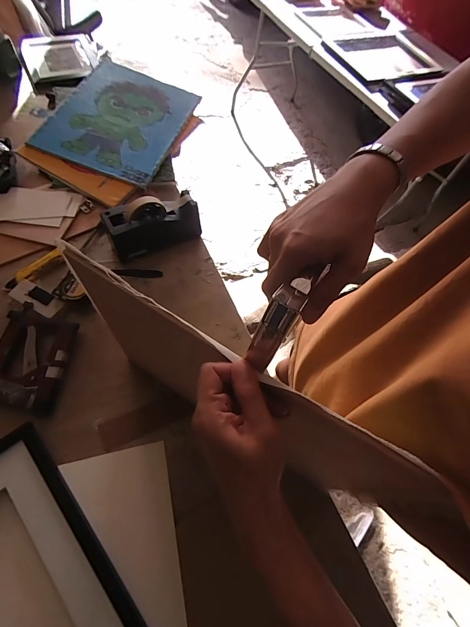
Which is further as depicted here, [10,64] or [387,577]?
[387,577]

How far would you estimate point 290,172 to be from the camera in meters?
2.04

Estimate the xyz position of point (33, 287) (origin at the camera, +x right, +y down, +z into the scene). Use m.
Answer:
(-0.401, -0.053, 0.604)

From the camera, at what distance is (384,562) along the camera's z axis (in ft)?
3.55

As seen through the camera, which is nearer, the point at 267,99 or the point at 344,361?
the point at 344,361

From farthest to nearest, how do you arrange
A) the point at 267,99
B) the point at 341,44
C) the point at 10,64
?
the point at 267,99 → the point at 341,44 → the point at 10,64

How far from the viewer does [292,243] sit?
0.25 metres

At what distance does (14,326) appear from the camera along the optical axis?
550mm

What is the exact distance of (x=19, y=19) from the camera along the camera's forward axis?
5.332 feet

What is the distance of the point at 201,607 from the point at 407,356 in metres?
0.45

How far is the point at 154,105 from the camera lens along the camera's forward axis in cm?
86.7

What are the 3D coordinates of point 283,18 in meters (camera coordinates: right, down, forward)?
(0.247, -1.489, 1.534)

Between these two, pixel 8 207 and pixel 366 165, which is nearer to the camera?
pixel 366 165

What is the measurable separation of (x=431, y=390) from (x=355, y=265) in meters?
0.11

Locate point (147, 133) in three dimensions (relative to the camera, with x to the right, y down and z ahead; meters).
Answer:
(-0.236, -0.488, 0.822)

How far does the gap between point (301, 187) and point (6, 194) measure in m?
1.73

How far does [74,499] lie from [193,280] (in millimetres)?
446

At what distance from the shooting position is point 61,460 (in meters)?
0.49

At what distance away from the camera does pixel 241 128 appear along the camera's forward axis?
7.144 ft

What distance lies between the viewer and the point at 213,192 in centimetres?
189.5

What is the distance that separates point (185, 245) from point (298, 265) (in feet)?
1.61

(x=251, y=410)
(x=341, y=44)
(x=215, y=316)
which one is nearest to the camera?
(x=251, y=410)

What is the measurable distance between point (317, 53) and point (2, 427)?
6.034 ft
